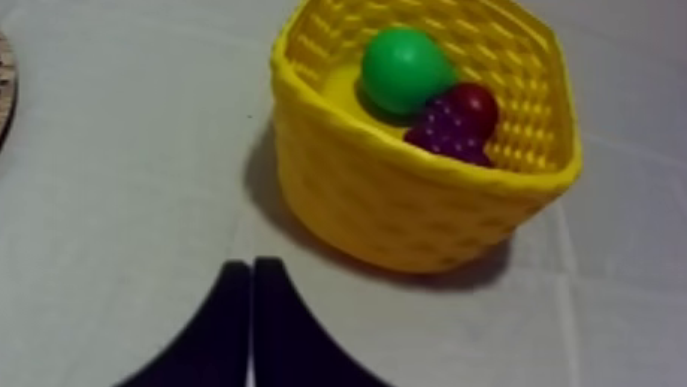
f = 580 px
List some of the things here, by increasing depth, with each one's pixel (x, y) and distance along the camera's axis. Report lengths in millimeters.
1. red toy fruit: [474, 102], 401 mm
2. green toy fruit: [402, 69], 403 mm

